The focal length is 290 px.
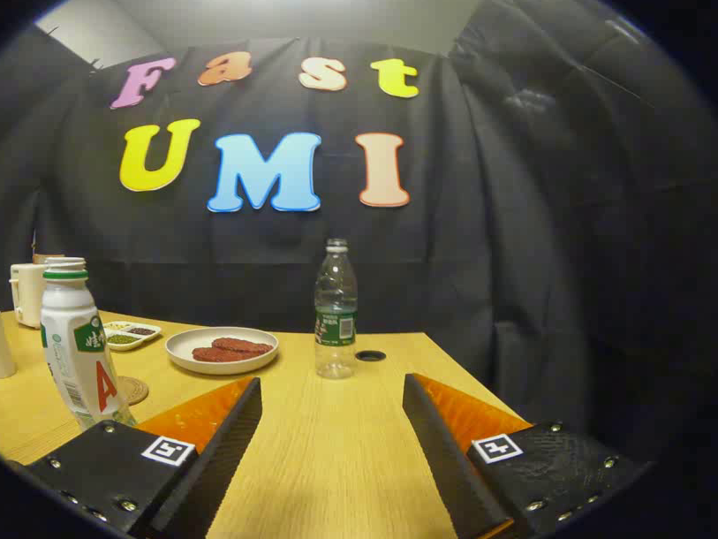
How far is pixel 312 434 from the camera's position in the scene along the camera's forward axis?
27.0 centimetres

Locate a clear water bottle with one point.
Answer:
[336,310]

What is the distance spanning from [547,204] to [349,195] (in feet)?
2.267

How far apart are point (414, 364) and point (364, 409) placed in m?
0.206

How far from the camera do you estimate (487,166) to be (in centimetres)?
84.2

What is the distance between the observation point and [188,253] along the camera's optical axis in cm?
72.7

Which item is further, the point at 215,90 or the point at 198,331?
the point at 215,90

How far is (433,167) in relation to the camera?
0.857 metres

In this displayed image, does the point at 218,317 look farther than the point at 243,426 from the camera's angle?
Yes

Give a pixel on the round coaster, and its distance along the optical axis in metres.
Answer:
(133, 390), 0.285 metres

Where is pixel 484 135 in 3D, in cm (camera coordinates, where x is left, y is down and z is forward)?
(-44.9, -53.0, 84.4)

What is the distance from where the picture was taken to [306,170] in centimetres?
79.5

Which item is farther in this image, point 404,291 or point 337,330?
point 404,291

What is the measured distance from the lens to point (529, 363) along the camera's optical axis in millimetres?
807

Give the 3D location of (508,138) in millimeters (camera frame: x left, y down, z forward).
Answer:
(-545, -531, 837)

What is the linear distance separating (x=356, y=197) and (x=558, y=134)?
2.931 feet

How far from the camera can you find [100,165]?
0.635 metres

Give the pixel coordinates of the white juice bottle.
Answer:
(75, 347)

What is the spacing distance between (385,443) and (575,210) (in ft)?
3.452

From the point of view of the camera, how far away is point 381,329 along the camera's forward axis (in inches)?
32.98

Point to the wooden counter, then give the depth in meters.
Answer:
(329, 467), 0.210 meters
